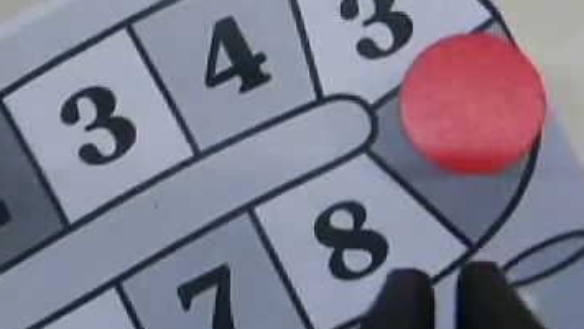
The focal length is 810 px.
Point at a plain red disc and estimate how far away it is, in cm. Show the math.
Position in the image: (474, 104)
Edges: (426, 49), (517, 158)
Size in the image = sqrt((517 - 426)^2 + (158 - 49)^2) = 142 px
True size ≈ 3.3 cm
Distance = focal length * true size / size in the image = 810 * 3.3 / 142 = 18.8 cm
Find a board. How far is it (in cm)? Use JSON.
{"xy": [101, 129], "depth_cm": 24.7}
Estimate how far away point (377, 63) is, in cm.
24.2
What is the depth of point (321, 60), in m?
0.243
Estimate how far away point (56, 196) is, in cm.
24.7
